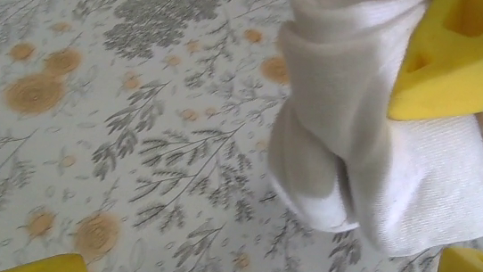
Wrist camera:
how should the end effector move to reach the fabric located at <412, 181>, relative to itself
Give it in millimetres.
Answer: right 47 mm, up 14 mm and forward 22 mm
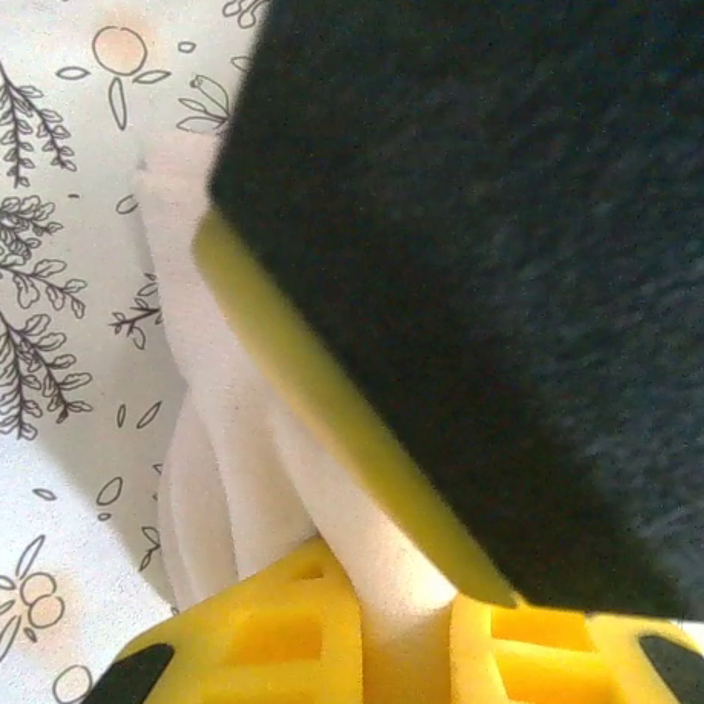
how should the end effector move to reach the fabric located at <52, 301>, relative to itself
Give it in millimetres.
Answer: left 59 mm, up 37 mm and forward 23 mm
